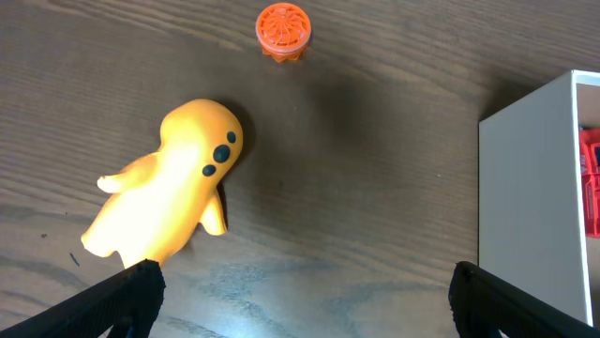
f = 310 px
Is the target, the orange round toy at column 284, row 31, left or right of where the fingers are? Answer in a sentence.
To grasp the orange round toy at column 284, row 31, the jaws have to slide left.
Would the gripper still be short of the orange round toy at column 284, row 31 after advancing 21 inches in the direction it points?
no
What's the end-effector-frame vertical offset between the gripper's line and the orange round toy at column 284, row 31? I need it in inches. Answer in a sentence.
In the gripper frame, the vertical correction needed to align with the orange round toy at column 284, row 31 is 2.5 inches up.
